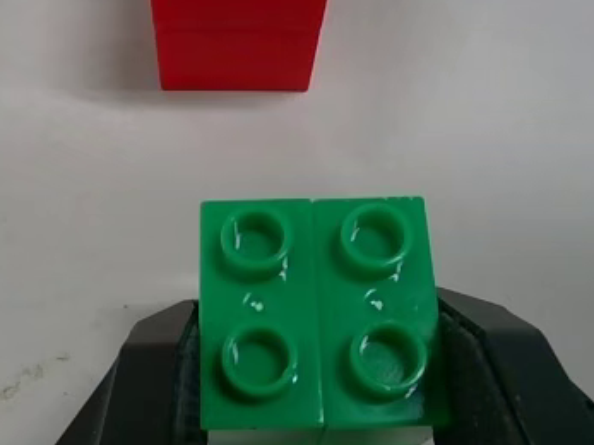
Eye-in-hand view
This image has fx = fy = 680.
Operator: How far does the camera sit from the green studded plastic cube at [317, 329]?
Robot: Roughly 0.089 meters
Operator: Between the spot at [370, 60] and the spot at [300, 334], which is at greater depth?
Robot: The spot at [370, 60]
Operator: Please identify which of the spot at [53, 363] and the spot at [490, 43] is nearest the camera.
Robot: The spot at [53, 363]
Operator: If I'm looking through this camera, how far away is the spot at [375, 156]?
Robot: Roughly 0.135 meters
Operator: Depth of the spot at [238, 269] from the viewer?
Robot: Roughly 0.090 meters
Operator: 0.2 meters — is the spot at [442, 76] closer than that to the camera?
Robot: Yes
Operator: Can you measure the spot at [238, 269] to the green studded plastic cube at [317, 329]?
Robot: Roughly 0.013 meters
